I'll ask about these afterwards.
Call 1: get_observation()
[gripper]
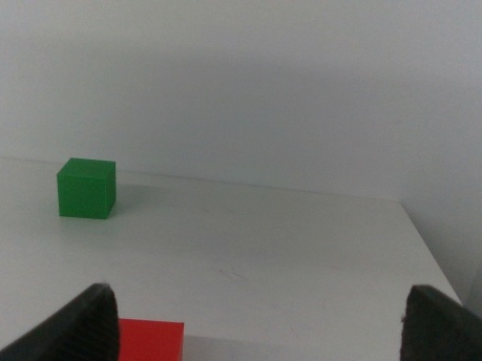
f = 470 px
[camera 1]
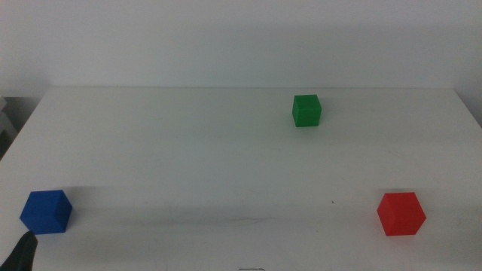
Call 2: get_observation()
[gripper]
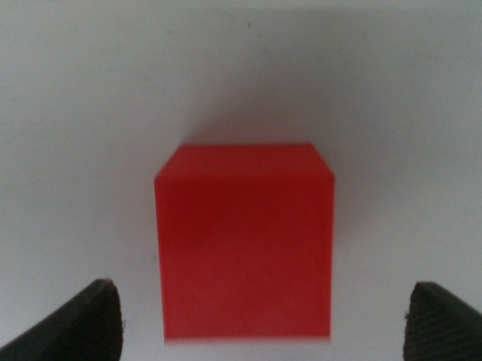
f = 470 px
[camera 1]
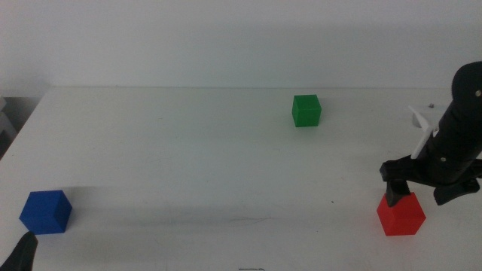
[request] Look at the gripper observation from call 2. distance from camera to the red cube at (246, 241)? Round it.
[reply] 5 inches.
